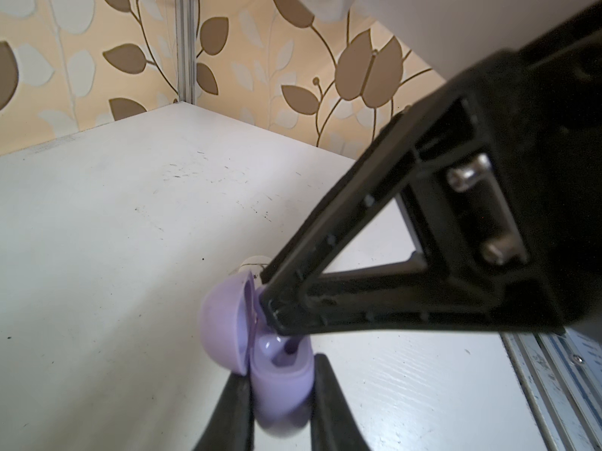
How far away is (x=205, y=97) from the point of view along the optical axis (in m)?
0.726

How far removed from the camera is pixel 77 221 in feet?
0.919

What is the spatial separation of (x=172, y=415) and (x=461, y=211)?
0.217 m

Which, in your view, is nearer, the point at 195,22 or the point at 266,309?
the point at 266,309

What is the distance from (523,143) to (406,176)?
2.5 centimetres

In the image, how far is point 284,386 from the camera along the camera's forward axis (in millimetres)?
72

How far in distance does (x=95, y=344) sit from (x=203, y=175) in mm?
283

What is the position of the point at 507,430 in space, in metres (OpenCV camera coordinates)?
(0.181, 0.170, 0.237)

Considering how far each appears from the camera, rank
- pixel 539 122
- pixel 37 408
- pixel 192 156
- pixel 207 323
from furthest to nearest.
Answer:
pixel 192 156, pixel 37 408, pixel 207 323, pixel 539 122

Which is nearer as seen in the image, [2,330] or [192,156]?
[2,330]

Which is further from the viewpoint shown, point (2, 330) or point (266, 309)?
point (2, 330)

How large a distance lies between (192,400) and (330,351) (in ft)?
0.412

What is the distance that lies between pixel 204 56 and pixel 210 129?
250 mm

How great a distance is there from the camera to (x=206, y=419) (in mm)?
180

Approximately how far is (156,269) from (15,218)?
0.174 meters

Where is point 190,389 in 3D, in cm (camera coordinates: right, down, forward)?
(-8.7, 12.0, 19.1)

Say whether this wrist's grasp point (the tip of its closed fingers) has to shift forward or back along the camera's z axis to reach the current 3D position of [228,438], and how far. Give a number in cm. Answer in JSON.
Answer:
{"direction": "back", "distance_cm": 3.6}

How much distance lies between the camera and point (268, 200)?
0.411 m

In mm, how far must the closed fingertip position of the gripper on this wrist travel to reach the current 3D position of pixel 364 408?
166

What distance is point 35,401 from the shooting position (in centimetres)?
16.0

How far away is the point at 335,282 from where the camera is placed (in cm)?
9.7

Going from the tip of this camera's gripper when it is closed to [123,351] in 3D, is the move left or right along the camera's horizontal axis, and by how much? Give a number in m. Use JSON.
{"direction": "left", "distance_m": 0.138}

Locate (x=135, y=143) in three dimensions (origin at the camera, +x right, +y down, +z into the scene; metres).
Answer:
(-0.309, -0.143, 0.446)

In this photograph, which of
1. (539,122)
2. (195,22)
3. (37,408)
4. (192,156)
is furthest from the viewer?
(195,22)

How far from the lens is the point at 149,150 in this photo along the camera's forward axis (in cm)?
44.0

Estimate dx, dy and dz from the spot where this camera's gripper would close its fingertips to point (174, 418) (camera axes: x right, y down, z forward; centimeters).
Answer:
(-8.4, 7.9, 8.1)

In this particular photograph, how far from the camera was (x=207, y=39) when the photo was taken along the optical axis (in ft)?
2.125
